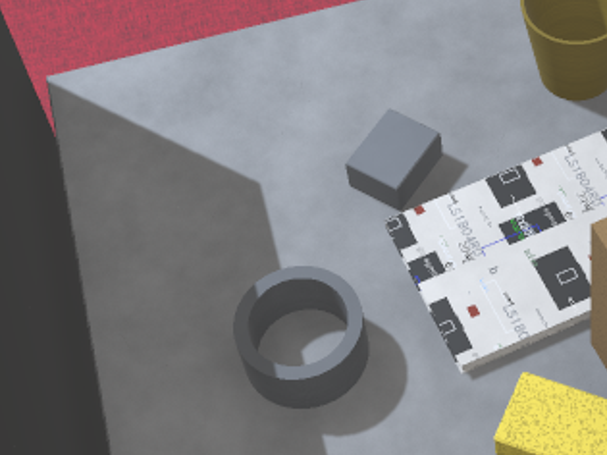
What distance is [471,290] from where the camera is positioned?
1.37 metres

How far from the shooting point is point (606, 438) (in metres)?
1.26

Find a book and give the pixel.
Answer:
[519,243]

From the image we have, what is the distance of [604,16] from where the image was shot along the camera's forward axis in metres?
1.46

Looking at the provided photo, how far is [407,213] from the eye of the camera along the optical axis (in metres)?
1.42

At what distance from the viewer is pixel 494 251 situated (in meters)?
1.38

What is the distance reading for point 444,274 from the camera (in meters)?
1.38

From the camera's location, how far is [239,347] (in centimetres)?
132.8

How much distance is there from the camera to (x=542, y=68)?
4.753ft
